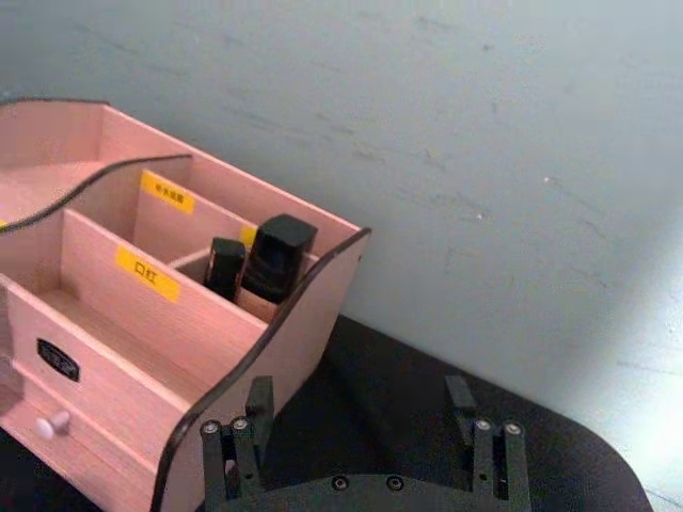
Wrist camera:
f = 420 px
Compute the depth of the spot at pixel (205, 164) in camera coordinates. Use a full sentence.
From the lens, the spot at pixel (205, 164) is about 35 centimeters away.
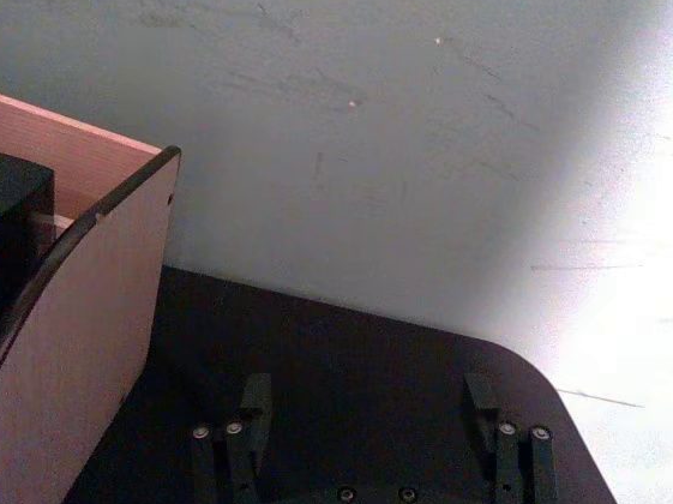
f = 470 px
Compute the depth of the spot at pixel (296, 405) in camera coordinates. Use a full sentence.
From the lens, the spot at pixel (296, 405) is about 29 centimeters away.
